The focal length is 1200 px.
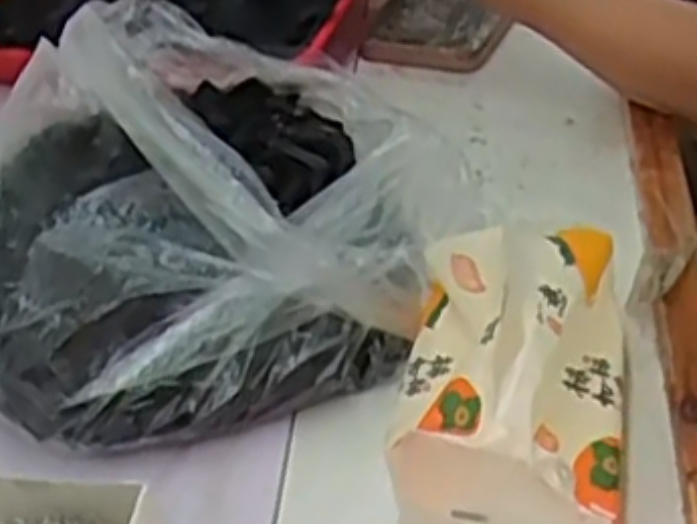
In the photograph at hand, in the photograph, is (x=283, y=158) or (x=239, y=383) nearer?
(x=239, y=383)

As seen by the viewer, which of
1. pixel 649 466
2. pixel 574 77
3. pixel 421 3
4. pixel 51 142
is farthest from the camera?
pixel 421 3

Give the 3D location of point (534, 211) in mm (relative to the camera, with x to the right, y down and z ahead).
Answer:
(105, -28, 672)

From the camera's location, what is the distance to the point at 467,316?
0.535 meters

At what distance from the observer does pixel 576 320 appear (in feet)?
1.731

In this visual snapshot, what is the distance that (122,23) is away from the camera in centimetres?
70.6

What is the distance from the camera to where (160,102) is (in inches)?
23.10

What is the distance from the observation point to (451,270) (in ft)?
1.792

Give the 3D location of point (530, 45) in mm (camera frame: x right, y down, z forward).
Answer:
(113, -134, 745)

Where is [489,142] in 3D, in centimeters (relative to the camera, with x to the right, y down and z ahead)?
(8.7, -7.4, 74.1)

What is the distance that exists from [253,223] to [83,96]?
0.121 meters

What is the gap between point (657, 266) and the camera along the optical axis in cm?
59.2

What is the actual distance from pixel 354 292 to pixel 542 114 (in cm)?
26.6

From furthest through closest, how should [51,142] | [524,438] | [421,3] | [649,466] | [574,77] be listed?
[421,3] → [574,77] → [51,142] → [649,466] → [524,438]

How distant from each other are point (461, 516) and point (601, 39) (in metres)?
0.337

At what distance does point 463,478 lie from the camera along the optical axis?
0.466 metres

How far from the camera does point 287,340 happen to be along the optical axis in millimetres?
562

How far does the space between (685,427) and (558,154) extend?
0.299m

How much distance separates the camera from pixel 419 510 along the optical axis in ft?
1.584

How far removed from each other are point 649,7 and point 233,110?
246 mm

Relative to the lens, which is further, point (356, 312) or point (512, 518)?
point (356, 312)

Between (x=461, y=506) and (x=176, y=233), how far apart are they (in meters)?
0.205

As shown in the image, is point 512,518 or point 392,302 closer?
point 512,518
